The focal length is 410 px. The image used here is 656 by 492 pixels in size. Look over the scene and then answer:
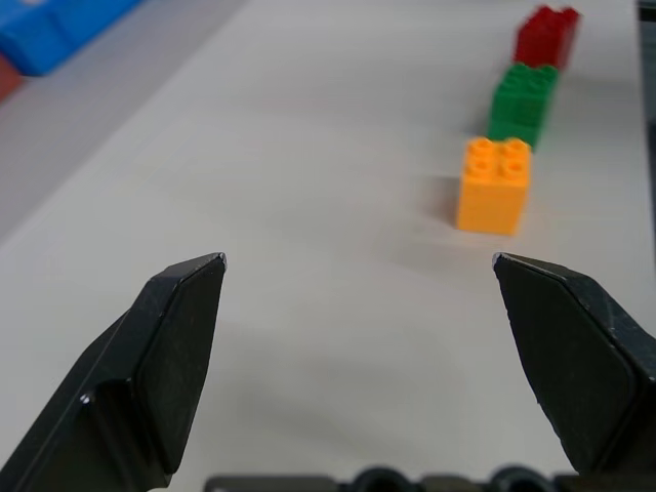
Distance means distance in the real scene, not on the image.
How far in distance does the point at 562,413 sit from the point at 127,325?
3.12 inches

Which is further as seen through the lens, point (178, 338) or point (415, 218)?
point (415, 218)

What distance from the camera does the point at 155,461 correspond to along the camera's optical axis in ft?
0.22

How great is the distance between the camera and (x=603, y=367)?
65mm

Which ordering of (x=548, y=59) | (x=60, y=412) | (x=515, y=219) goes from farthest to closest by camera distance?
(x=548, y=59) → (x=515, y=219) → (x=60, y=412)

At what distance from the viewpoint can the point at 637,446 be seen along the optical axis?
60 mm

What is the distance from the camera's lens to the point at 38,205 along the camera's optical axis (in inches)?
11.29

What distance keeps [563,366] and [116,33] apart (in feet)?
1.80

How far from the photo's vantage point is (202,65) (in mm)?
377

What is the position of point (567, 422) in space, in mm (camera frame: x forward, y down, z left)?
(74, 32, -44)

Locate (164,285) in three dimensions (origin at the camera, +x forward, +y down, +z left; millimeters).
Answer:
(74, 7, 30)

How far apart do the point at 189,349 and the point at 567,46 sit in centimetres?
30.9

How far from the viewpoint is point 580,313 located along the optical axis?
0.07 metres

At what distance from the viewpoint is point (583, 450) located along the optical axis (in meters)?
0.07

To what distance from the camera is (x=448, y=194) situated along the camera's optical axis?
22.8cm

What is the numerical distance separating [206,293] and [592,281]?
0.08 meters

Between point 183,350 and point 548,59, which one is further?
point 548,59

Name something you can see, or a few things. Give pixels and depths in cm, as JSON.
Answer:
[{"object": "orange-yellow cube", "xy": [493, 185], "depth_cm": 18.9}]
